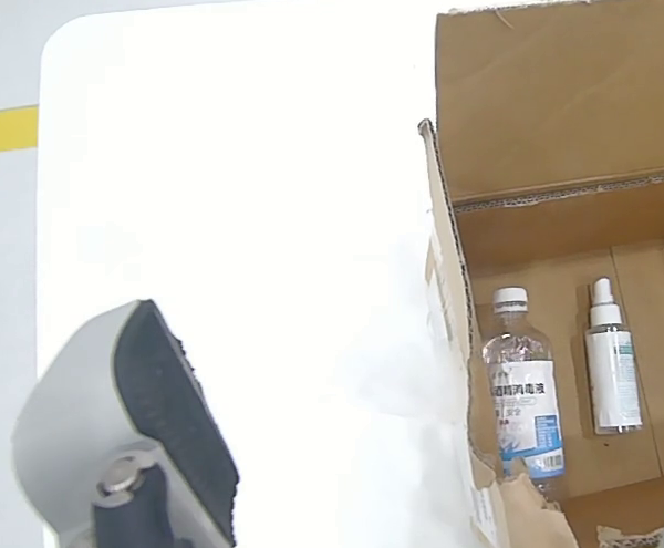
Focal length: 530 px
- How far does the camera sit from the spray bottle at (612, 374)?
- Approx. 41.2 centimeters.
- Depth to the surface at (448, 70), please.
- Approx. 27.1 centimeters.
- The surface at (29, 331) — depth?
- Approx. 118.3 centimeters.
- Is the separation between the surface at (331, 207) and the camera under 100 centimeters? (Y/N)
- Y.
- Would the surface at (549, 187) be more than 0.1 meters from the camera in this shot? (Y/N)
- Y.
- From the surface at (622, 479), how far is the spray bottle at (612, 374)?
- Approx. 10.0 centimeters.
